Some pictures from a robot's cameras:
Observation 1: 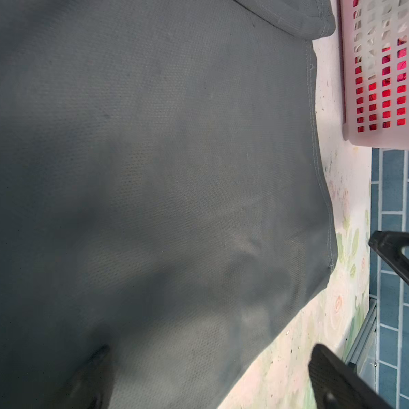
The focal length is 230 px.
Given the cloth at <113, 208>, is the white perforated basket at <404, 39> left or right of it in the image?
Right.

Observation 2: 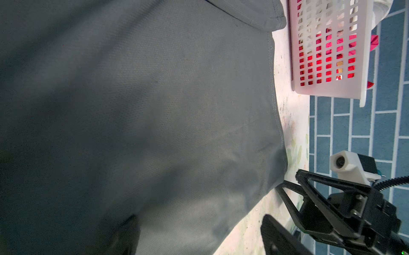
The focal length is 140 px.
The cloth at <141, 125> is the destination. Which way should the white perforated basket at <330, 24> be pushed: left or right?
Left.

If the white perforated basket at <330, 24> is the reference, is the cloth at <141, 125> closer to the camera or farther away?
Closer.

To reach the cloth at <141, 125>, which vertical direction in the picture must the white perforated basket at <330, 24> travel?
Down.

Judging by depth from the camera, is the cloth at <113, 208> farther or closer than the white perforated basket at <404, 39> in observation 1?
Closer.

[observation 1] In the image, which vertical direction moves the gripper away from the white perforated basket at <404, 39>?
Down.

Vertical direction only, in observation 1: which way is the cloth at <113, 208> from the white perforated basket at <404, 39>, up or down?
Down.

